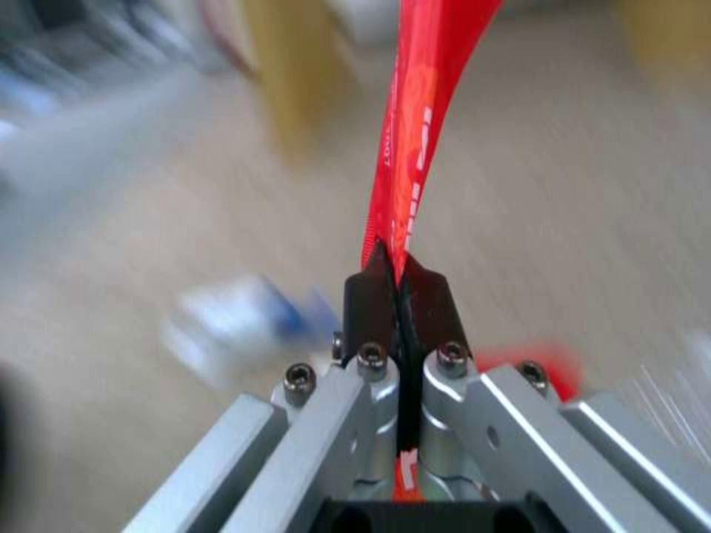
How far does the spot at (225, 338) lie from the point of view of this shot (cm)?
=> approx. 44.6 centimetres
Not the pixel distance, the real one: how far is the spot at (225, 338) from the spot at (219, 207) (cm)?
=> approx. 39.4 centimetres
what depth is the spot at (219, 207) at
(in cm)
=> approx. 77.9 centimetres
